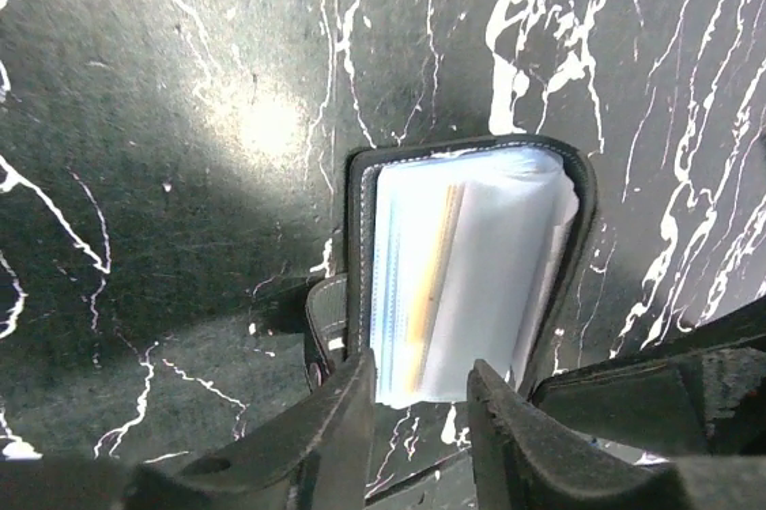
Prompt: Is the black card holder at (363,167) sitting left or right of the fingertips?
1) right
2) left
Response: 2

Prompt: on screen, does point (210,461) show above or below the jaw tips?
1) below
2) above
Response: 1

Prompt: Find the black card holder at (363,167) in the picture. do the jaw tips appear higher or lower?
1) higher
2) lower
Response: 2

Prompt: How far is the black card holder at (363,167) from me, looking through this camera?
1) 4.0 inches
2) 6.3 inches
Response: 2

